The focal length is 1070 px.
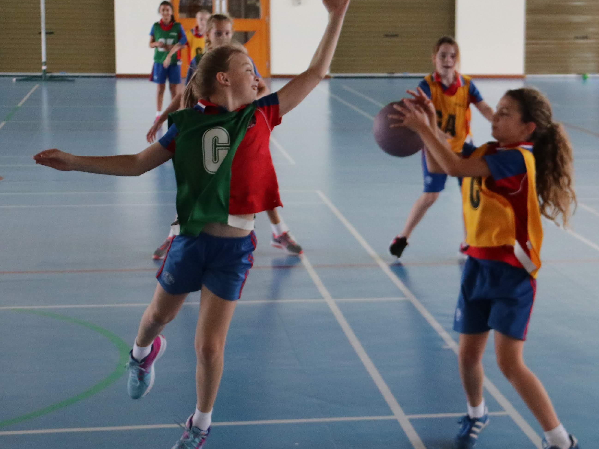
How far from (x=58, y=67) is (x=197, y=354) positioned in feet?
72.0

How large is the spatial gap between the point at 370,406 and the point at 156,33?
10.9 meters

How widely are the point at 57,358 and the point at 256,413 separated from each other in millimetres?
1238

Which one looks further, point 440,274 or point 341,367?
point 440,274

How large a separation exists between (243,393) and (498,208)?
157cm

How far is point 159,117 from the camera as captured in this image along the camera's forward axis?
27.9 ft

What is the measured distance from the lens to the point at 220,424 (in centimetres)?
440

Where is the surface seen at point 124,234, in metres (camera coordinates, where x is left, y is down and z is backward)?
(1.30, 0.07, -8.10)

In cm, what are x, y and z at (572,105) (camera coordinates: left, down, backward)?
(-476, -208, -1825)

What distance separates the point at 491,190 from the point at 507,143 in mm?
196

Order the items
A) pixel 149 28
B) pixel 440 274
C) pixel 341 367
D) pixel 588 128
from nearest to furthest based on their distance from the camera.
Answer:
pixel 341 367 → pixel 440 274 → pixel 588 128 → pixel 149 28

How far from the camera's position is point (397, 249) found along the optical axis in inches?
282

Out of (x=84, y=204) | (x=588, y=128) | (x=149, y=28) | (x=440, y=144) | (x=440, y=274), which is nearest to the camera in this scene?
(x=440, y=144)

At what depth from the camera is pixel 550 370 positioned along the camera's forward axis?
4977 millimetres

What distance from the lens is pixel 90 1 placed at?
79.3ft

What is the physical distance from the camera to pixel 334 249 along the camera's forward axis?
761cm

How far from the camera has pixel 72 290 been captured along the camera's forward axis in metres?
6.52

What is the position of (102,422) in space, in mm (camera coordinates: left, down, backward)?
(796, 807, -4437)

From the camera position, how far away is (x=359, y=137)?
1382 centimetres

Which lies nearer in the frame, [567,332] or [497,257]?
[497,257]

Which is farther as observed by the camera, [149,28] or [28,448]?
[149,28]

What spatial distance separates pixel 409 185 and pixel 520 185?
6.54m

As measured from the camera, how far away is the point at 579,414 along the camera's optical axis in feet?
14.5
